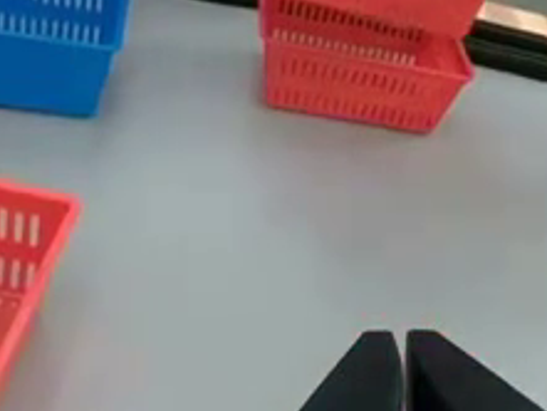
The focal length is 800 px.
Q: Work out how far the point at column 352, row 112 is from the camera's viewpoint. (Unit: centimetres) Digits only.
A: 55.8
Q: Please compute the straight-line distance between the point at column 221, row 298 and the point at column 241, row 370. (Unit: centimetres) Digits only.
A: 4.7
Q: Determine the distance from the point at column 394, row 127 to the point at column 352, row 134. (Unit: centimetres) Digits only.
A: 3.2
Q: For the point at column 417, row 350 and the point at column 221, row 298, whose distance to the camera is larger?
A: point at column 221, row 298
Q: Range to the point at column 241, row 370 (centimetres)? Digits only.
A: 36.9
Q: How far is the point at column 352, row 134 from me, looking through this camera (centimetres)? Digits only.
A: 55.8
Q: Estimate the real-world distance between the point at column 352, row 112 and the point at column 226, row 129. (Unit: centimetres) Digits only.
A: 9.1
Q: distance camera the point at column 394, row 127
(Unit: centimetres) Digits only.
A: 56.5
